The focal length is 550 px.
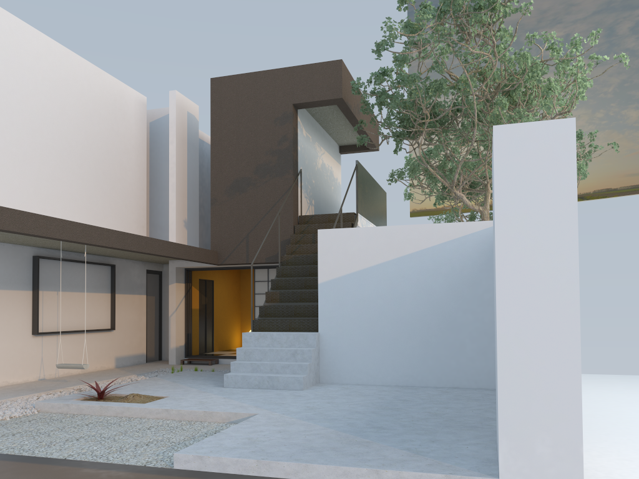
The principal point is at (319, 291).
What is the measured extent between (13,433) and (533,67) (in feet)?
28.7

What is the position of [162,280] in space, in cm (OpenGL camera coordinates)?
(-358, 24, -1257)

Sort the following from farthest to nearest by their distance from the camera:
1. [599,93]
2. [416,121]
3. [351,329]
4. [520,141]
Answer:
[599,93]
[416,121]
[351,329]
[520,141]

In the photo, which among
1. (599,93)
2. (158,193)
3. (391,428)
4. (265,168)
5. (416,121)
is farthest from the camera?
(599,93)

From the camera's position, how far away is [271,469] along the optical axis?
3.91m

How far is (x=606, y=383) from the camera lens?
1321 centimetres

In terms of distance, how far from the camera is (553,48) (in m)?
8.07

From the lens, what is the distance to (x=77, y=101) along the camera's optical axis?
10009 millimetres

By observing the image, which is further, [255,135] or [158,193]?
[158,193]

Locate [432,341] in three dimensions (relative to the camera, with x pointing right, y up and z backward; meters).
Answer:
(1.55, -0.69, -7.56)

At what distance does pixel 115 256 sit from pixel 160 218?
2.29 metres

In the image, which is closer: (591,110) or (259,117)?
(259,117)

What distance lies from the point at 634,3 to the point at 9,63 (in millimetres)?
18898

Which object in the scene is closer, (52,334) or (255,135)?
(52,334)

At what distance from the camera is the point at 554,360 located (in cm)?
339

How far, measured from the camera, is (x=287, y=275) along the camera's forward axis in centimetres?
946

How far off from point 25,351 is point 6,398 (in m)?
1.81

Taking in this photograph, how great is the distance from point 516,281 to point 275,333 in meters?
5.02

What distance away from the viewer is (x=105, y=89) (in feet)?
35.2

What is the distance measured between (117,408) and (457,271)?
464 centimetres

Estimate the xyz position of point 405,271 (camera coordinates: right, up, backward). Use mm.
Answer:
(1207, 278, -7694)

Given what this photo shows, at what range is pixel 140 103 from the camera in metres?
11.8

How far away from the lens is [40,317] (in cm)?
907
